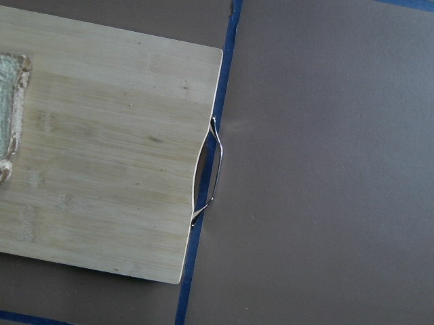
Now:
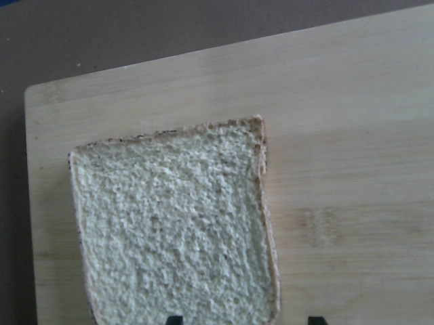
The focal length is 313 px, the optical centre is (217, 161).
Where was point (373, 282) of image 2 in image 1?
[64, 152]
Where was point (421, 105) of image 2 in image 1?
[107, 77]
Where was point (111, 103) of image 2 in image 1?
out of view
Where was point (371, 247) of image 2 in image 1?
[67, 136]
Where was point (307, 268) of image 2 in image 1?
[35, 140]
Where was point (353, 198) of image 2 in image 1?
[65, 111]
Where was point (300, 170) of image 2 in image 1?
[44, 91]
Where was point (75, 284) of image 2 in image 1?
out of view
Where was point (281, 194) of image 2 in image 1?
[32, 100]
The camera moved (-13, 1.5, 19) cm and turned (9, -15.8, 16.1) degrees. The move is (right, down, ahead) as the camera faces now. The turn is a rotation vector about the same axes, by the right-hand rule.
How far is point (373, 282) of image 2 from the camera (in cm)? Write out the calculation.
Match in image 1: (64, 152)
Lens distortion: small
With the camera's turn undone = (64, 152) rotated by (-9, 15.8, -16.1) degrees = (168, 228)
Disparity in x = 168 - 373 = -205 px
Pixels from centre = 168 - 217 = -49 px
Depth = (focal length × move right - pixels from centre × move ahead) / disparity = (313 × (-13) - (-49) × 19) / (-205) = (-4069 - (-931)) / (-205) = -3138 / (-205) = 15.3 cm
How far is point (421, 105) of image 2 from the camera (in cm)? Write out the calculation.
Match in image 1: (107, 77)
Lens distortion: small
With the camera's turn undone = (107, 77) rotated by (-9, 15.8, -16.1) degrees = (187, 150)
Disparity in x = 187 - 421 = -234 px
Pixels from centre = 187 - 217 = -30 px
Depth = (focal length × move right - pixels from centre × move ahead) / disparity = (313 × (-13) - (-30) × 19) / (-234) = (-4069 - (-570)) / (-234) = -3499 / (-234) = 15.0 cm
